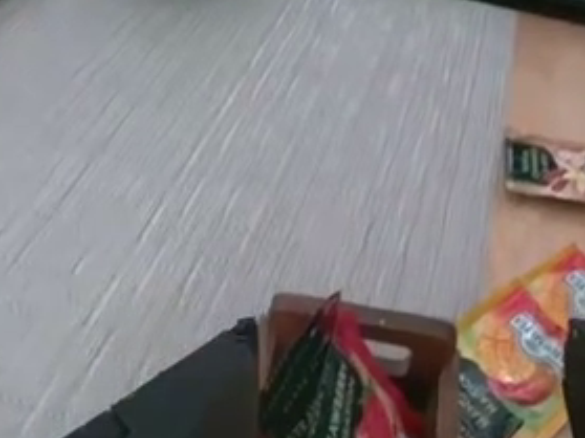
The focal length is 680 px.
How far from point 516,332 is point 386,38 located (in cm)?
26.0

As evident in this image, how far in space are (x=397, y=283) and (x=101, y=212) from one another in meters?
0.16

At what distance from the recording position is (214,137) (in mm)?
407

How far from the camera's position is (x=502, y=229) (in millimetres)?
369

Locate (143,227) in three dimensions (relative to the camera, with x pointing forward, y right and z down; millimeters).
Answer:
(358, -76, 4)

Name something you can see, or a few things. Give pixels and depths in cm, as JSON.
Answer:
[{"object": "red sachet", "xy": [338, 436], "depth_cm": 21.1}, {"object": "orange sachet", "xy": [537, 353], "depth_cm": 30.5}]

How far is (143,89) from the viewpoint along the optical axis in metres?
0.43

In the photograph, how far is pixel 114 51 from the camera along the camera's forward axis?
0.46 m

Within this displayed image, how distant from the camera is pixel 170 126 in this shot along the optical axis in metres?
0.41

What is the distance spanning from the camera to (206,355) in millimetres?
94

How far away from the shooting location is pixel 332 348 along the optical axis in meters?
0.22

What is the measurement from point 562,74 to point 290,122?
207mm

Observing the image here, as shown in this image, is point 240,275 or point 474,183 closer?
point 240,275

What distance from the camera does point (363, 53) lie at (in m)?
0.48

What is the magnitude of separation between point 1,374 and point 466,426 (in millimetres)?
200

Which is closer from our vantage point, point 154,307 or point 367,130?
point 154,307

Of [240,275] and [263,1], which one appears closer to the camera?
[240,275]

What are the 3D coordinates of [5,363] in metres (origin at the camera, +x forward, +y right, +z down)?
(0.301, -0.123, 0.062)
